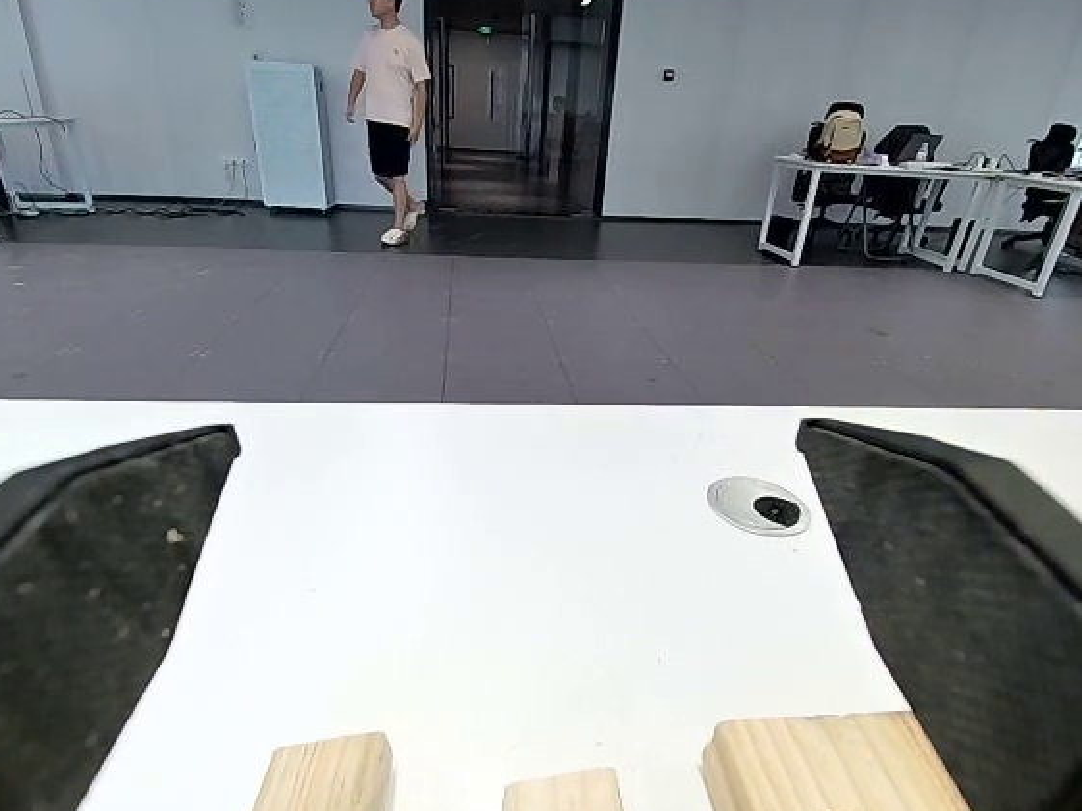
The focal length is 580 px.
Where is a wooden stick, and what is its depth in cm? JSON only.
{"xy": [320, 808], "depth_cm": 17.6}
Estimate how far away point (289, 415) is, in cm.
46.1
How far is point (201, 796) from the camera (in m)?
0.200
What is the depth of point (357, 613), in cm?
28.0
